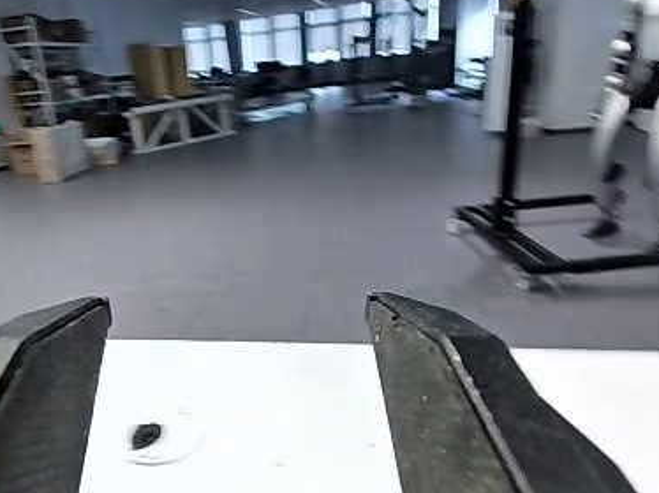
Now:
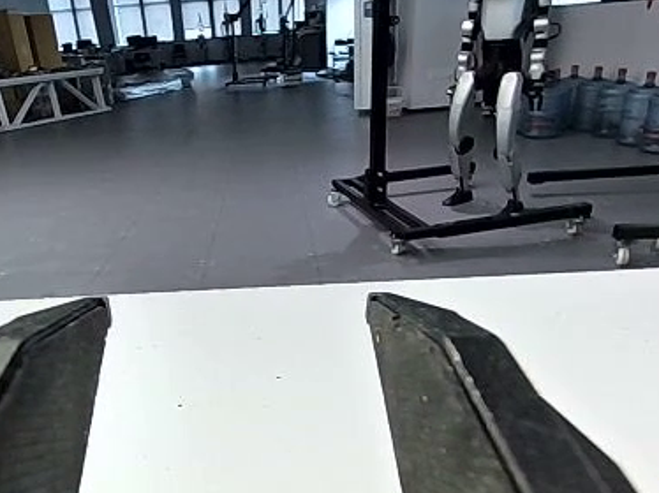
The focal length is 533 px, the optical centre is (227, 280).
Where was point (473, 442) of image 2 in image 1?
on the gripper
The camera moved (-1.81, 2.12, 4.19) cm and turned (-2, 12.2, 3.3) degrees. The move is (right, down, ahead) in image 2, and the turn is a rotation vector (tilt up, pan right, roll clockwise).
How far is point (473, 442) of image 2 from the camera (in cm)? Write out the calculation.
Match in image 1: it moves with the camera, so can't triangulate
Depth by eye ≈ 6.2 cm
